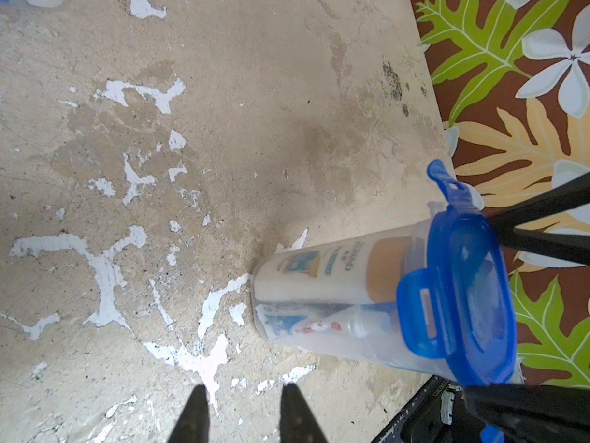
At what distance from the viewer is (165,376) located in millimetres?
194

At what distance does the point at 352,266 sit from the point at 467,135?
58.2cm

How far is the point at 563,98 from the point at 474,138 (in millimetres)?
125

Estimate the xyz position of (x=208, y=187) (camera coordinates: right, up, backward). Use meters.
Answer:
(-0.067, 0.024, -0.241)

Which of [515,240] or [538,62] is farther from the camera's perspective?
[538,62]

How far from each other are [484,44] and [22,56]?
70.2 cm

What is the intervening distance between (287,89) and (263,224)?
0.457ft

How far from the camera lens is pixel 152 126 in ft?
0.708

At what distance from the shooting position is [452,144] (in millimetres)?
686

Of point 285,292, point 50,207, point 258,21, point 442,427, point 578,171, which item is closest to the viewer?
point 50,207

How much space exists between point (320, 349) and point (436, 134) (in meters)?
0.487

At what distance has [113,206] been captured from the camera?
0.187 m

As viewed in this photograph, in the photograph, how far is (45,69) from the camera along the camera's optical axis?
0.561 feet

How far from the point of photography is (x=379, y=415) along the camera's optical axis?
1.131 feet

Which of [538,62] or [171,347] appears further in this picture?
[538,62]

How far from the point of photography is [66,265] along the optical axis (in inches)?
6.44

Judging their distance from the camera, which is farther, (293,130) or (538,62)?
(538,62)

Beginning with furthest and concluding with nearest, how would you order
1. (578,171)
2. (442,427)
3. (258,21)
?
1. (578,171)
2. (442,427)
3. (258,21)

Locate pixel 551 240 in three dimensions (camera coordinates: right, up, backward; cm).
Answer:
(13.4, -0.9, -19.8)

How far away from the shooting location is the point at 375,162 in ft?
1.407

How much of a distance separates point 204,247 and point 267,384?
11.1 centimetres

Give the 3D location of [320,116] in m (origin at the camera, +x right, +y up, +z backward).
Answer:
(0.025, 0.107, -0.363)

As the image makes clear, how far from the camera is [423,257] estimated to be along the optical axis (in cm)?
16.0
